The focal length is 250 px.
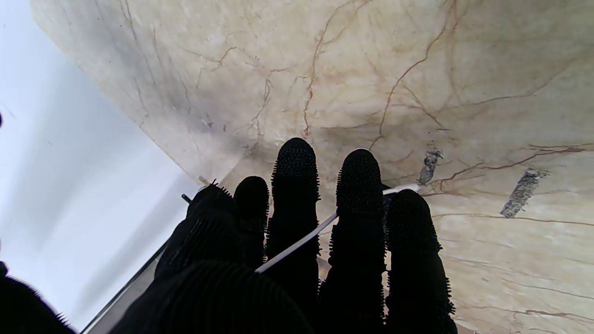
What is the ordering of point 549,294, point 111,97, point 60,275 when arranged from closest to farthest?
point 549,294 < point 111,97 < point 60,275

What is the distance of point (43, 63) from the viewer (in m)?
1.104

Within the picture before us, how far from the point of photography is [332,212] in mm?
348

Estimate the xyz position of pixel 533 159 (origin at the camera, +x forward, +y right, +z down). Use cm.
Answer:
(13.4, 13.1, -0.9)

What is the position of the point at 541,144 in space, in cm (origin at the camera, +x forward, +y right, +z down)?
(12.7, 12.7, -1.6)

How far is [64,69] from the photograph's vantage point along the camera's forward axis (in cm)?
114.9

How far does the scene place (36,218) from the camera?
3.932 ft

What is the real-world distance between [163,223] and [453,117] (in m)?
1.665

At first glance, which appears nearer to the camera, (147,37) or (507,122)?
(507,122)

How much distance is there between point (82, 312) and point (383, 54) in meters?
1.863

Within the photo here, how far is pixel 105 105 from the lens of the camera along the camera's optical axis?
4.163ft

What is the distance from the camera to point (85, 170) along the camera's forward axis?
127.8 cm

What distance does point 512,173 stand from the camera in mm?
148

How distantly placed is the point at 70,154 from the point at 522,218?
1.639 metres

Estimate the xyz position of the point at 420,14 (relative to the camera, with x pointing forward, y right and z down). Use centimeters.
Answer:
(11.7, 6.1, -7.5)

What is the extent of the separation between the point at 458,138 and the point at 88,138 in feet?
5.182

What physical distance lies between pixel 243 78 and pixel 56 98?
1.413 meters

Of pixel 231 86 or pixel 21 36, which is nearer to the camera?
pixel 231 86

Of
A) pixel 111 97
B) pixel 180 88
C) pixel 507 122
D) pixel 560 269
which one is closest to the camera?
pixel 507 122

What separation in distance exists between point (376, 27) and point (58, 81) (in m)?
1.546

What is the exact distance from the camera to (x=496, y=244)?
200 mm

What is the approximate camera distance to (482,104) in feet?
0.425
